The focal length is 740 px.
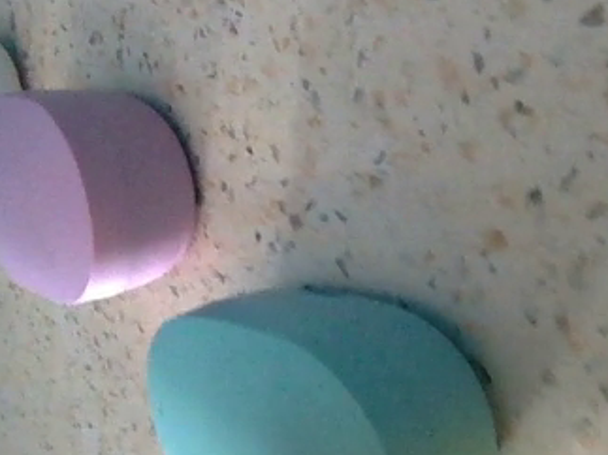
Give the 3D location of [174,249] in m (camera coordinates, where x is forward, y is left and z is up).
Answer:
(0.147, 0.025, -0.004)

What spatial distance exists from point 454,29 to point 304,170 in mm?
38

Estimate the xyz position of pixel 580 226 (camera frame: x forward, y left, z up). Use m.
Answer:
(0.085, -0.033, 0.000)

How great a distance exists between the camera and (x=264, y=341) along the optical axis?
98 mm

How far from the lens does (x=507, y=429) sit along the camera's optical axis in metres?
0.100

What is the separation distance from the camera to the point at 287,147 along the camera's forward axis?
124 millimetres

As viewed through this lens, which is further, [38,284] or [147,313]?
[147,313]

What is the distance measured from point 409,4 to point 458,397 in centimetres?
5.3

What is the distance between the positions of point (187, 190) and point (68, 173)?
0.022m

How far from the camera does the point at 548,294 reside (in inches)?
3.55

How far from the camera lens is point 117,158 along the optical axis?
135mm

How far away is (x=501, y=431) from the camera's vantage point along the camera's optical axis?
0.101 meters

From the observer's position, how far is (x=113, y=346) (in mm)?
195

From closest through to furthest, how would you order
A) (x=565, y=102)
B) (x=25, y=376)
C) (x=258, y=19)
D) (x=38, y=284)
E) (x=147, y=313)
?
(x=565, y=102) < (x=258, y=19) < (x=38, y=284) < (x=147, y=313) < (x=25, y=376)

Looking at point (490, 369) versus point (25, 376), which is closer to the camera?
point (490, 369)

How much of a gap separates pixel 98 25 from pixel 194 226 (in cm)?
5.0

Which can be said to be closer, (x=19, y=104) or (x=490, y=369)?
(x=490, y=369)

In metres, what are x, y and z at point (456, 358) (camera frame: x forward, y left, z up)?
(0.100, -0.021, -0.018)

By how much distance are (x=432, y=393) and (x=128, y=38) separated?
10.1cm

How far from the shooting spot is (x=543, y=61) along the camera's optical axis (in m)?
0.085

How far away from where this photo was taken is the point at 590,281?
0.085 m

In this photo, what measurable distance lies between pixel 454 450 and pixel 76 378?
6.05 inches

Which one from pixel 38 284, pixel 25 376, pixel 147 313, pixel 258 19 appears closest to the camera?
pixel 258 19
